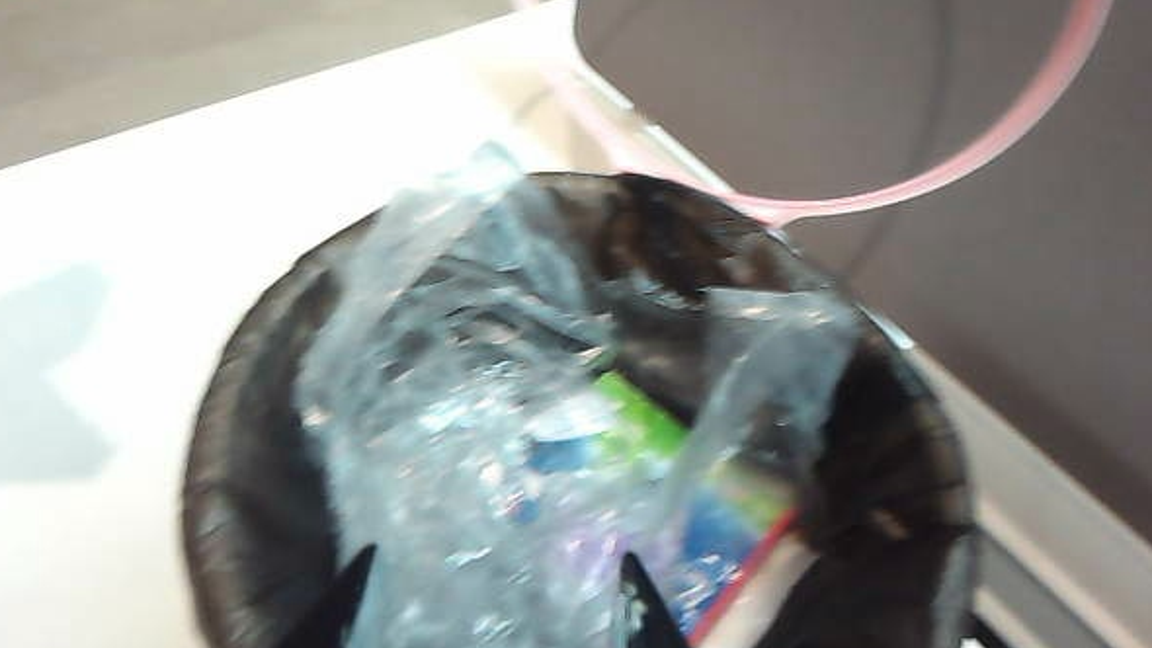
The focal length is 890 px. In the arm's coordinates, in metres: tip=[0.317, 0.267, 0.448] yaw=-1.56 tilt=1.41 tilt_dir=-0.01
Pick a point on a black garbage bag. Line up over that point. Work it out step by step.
Black garbage bag: at (241, 426)
Spot straight below the gripper: below the image
Gap right in the image ≈ -0.084 m
Gap up in the image ≈ 0.119 m
Image right, in the arm's axes = (cos(yaw), sin(yaw)) = (cos(-1.56), sin(-1.56)) = (0.011, -1.000)
Image up, in the arm's axes = (-sin(yaw), cos(yaw)) = (1.000, 0.011)
Move = gap right × image right + gap up × image up = -0.084 × (0.011, -1.000) + 0.119 × (1.000, 0.011) = (0.118, 0.085) m
New position = tip + move = (0.317, 0.267) + (0.118, 0.085) = (0.435, 0.352) m
Length of the move = √(0.118² + 0.085²) = 0.145 m
Lined up already (within 0.02 m)? 0.145 ≥ 0.02, so no
